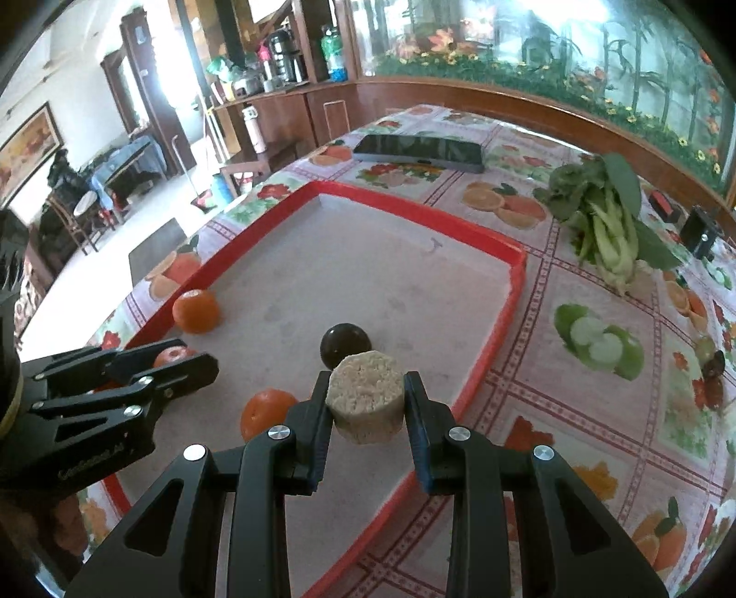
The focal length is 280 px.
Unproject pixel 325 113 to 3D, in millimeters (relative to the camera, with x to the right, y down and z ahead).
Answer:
(-193, -923, 1113)

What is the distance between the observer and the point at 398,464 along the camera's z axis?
0.414ft

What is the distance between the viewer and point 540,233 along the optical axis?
21.5 centimetres

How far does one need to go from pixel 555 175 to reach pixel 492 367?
259 mm

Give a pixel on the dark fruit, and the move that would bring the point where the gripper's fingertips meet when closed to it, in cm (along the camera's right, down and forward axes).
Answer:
(345, 342), offset (-1.2, -1.7, 1.9)

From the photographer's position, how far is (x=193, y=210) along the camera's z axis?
1.930m

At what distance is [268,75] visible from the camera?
1.109 metres

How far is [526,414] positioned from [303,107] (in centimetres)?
142.2

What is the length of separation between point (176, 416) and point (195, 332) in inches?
2.42

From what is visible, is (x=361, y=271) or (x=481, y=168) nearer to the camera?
(x=361, y=271)

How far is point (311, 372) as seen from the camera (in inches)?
6.40

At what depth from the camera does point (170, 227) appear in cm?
86.2

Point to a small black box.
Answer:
(701, 232)

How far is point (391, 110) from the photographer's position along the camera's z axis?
104.1 centimetres

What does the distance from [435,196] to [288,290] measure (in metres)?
0.171

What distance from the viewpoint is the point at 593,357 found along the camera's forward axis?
5.55 inches

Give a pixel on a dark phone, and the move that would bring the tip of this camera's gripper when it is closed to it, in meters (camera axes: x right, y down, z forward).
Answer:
(418, 152), offset (0.064, -0.227, 0.178)

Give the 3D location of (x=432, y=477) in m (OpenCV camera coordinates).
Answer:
(0.018, 0.045, 0.064)

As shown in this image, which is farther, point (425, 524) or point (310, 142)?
point (310, 142)

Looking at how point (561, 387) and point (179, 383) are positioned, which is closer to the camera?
point (179, 383)
